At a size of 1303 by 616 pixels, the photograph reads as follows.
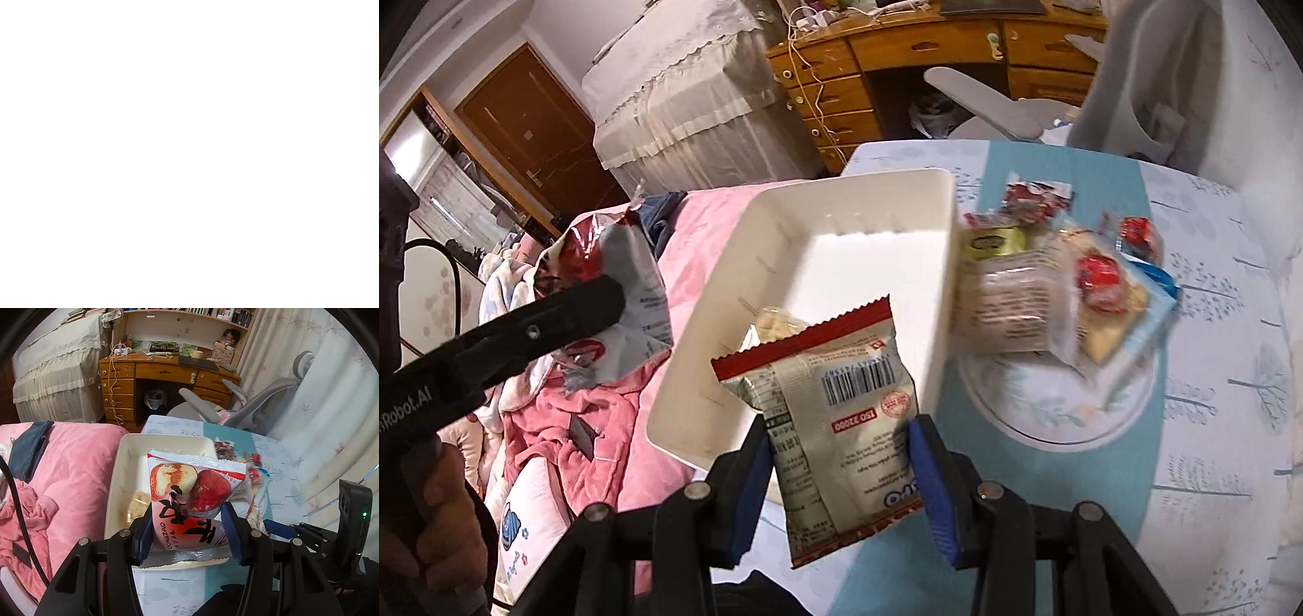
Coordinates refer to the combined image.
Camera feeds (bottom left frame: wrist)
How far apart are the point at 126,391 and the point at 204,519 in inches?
51.61

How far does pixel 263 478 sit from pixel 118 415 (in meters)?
1.368

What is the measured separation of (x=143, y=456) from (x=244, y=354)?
3.969ft

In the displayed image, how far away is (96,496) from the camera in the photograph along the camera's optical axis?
47.1 cm

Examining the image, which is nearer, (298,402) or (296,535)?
(296,535)

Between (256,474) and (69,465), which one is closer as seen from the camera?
(256,474)

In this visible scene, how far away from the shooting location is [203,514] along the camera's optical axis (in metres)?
0.104

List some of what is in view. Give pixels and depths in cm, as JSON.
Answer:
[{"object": "white tray", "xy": [122, 460], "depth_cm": 35.3}, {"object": "pink quilt", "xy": [71, 478], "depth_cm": 45.8}, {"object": "grey office chair", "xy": [260, 402], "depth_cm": 48.9}, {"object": "wooden desk", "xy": [165, 376], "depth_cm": 97.5}]

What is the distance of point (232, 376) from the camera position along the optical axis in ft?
3.093

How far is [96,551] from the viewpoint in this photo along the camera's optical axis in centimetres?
6.1

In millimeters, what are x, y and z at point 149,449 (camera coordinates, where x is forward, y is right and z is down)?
(410, -112, -57)

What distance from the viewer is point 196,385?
1.034 metres

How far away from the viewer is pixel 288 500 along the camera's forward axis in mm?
450

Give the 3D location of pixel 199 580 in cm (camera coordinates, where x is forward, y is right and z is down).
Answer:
(26.7, 2.4, 25.9)

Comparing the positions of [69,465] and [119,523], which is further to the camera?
[69,465]

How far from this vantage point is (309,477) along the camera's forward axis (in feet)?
1.498

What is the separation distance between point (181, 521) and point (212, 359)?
58.15 inches

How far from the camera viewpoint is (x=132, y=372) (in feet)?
3.007
